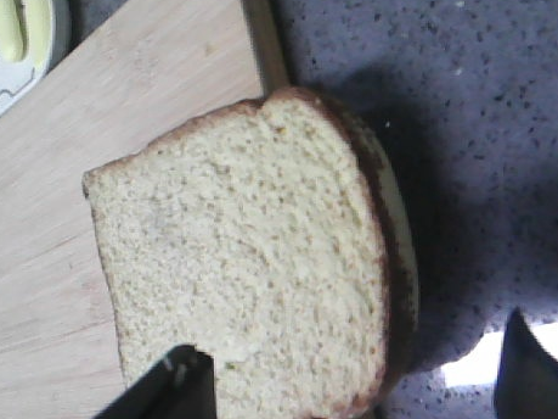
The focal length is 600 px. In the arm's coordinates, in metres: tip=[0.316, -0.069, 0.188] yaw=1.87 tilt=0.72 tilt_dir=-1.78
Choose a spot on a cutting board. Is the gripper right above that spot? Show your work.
Cutting board: pixel (190, 49)
Where the gripper would land: (513, 318)
Gap right in the image ≈ -0.123 m
Gap up in the image ≈ 0.097 m
Image right, in the arm's axes = (cos(yaw), sin(yaw)) = (cos(1.87), sin(1.87)) = (-0.295, 0.956)
Image up, in the arm's axes = (-sin(yaw), cos(yaw)) = (-0.956, -0.295)
Move = gap right * image right + gap up * image up = -0.123 * (-0.295, 0.956) + 0.097 * (-0.956, -0.295) = (-0.056, -0.146) m
New position = tip + move = (0.316, -0.069) + (-0.056, -0.146) = (0.260, -0.215) m
Length of the move = sqrt((-0.056)^2 + (-0.146)^2) = 0.156 m
Lined up (within 0.02 m)? 0.156 >= 0.02, so no
